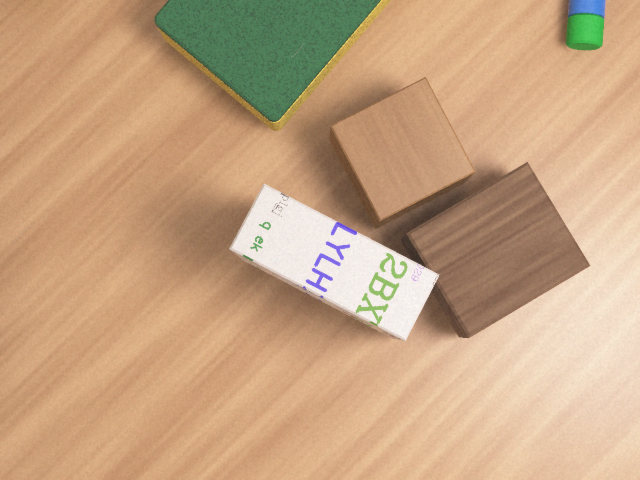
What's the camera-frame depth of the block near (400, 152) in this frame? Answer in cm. I'd estimate 51.5 centimeters.
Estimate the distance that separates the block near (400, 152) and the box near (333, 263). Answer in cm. Around 6.9 centimeters, point to point.
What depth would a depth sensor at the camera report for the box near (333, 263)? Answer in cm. Looks like 47.1 centimeters.
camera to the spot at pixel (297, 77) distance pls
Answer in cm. Its depth is about 53.0 centimeters.
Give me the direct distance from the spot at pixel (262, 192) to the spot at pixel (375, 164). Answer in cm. That's roughly 6.2 centimeters.
